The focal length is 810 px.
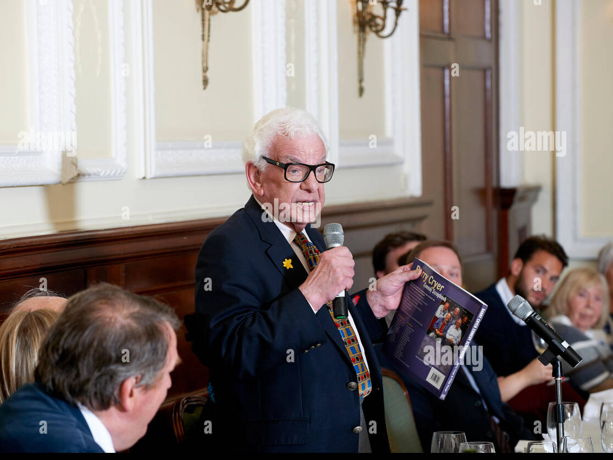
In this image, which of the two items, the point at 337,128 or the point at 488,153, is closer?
the point at 337,128

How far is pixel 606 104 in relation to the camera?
6227 millimetres

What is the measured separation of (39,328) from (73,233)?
3.42 feet

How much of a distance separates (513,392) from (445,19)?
315 centimetres

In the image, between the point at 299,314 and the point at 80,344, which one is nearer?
the point at 80,344

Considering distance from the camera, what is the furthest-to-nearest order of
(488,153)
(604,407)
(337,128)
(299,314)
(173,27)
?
1. (488,153)
2. (337,128)
3. (173,27)
4. (604,407)
5. (299,314)

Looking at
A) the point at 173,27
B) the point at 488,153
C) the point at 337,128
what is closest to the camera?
the point at 173,27

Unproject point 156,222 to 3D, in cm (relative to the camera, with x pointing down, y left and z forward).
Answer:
(-3, 61, 329)

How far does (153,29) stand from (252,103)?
0.70 metres

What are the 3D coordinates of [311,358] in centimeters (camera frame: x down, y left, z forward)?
(33, -1, 208)

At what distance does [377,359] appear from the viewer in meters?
2.24

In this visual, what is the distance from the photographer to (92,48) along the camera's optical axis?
2.98 meters

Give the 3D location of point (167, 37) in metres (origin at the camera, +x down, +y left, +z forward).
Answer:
(-0.79, 0.57, 3.34)

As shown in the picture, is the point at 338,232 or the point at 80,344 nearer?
the point at 80,344

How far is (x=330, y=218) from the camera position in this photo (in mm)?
4195

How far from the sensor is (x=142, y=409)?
1.56 m

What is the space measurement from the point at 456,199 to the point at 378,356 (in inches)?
119

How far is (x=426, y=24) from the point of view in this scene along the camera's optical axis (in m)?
5.43

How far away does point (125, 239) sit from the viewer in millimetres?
3062

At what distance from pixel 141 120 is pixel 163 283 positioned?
0.66m

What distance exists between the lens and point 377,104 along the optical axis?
4.83 meters

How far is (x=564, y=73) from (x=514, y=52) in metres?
0.42

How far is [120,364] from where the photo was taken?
1.50 m
